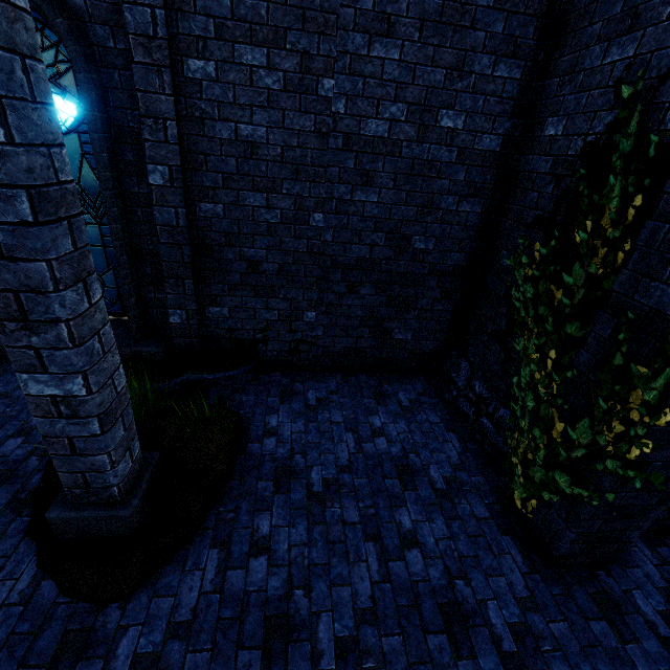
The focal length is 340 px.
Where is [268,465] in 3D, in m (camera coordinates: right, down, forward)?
(-0.81, 1.58, 4.07)

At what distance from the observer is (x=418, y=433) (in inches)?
189

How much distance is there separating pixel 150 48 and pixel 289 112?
1.54m

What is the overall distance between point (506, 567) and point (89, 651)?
3.59 metres

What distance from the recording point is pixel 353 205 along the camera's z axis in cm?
462

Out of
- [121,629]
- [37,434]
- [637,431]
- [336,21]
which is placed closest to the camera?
[637,431]

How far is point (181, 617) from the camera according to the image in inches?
106

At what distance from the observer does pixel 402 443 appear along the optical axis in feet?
15.1

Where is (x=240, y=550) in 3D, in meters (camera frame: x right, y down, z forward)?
(-0.90, 2.05, 3.19)

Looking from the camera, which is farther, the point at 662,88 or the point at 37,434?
the point at 37,434

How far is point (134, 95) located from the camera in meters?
3.81

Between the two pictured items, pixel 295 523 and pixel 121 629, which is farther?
pixel 295 523

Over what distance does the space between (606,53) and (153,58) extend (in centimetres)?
459

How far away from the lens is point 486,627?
2.85 m

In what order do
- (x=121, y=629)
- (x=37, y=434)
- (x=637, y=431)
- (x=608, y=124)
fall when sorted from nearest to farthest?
(x=637, y=431), (x=121, y=629), (x=608, y=124), (x=37, y=434)

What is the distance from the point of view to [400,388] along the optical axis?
5.71 meters

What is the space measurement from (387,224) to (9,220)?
13.2 feet

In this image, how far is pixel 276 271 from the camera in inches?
195

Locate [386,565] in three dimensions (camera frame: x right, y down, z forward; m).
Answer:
(0.50, 2.21, 3.20)

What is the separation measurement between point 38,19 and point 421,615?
7201mm

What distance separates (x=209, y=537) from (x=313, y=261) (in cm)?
360

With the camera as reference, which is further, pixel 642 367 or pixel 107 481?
pixel 107 481

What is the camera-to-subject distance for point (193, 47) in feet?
12.0
